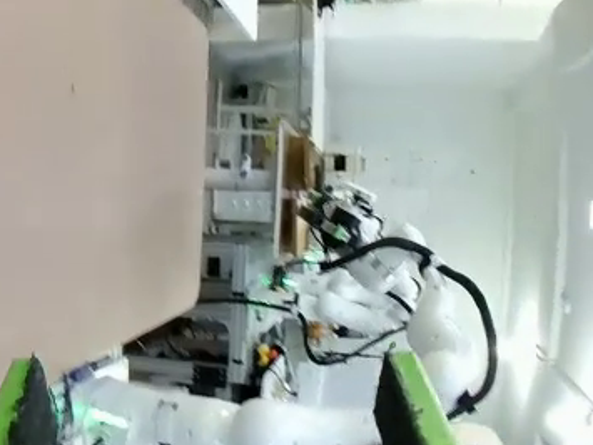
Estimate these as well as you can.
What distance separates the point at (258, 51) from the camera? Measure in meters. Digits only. 4.221
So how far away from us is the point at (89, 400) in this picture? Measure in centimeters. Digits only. 104.3
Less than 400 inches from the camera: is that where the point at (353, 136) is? Yep
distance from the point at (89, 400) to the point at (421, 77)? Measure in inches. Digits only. 163.0
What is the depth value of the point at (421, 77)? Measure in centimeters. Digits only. 466.1
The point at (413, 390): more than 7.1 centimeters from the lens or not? Yep
